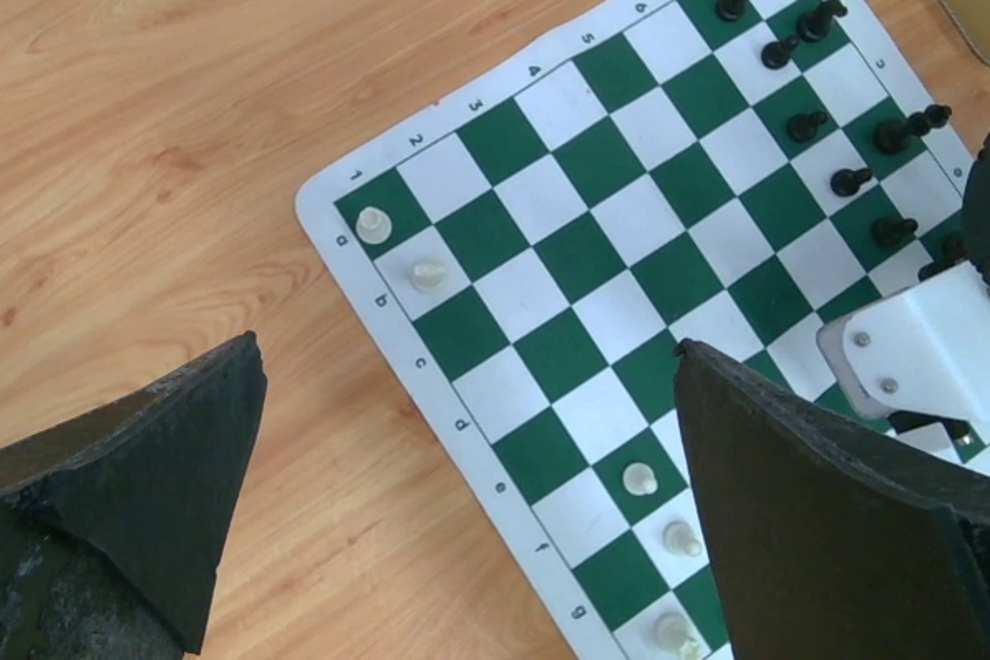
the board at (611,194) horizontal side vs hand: right
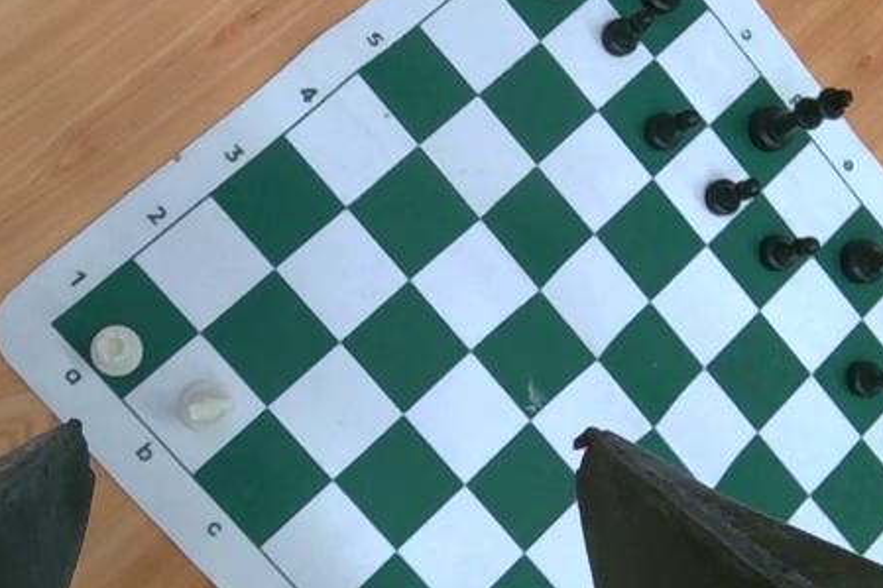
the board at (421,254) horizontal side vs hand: right
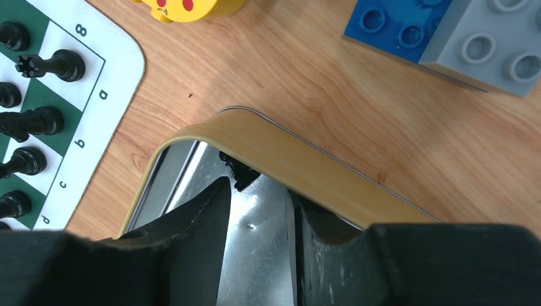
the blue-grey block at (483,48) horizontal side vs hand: right
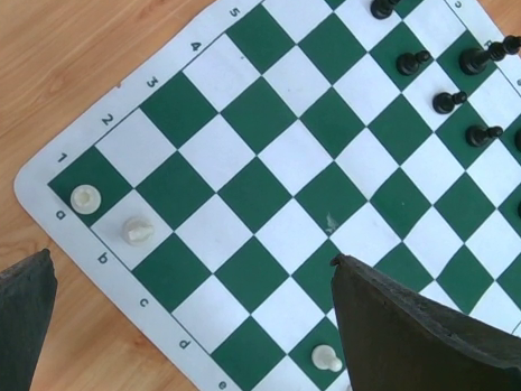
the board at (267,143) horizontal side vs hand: right
